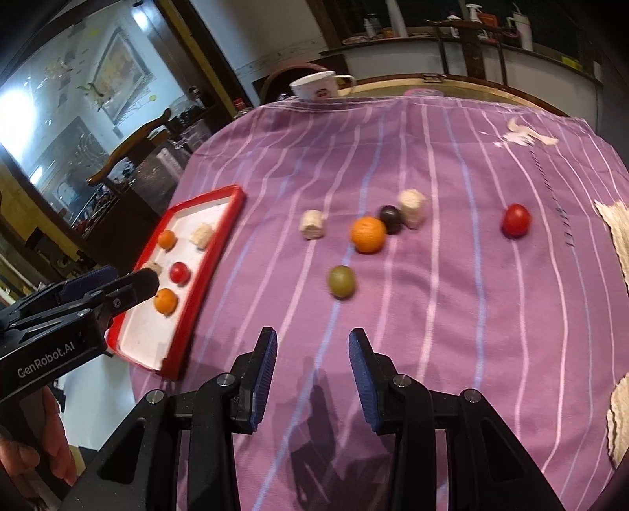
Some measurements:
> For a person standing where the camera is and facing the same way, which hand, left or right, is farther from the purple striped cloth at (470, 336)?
Left.
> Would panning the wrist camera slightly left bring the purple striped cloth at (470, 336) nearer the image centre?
No.
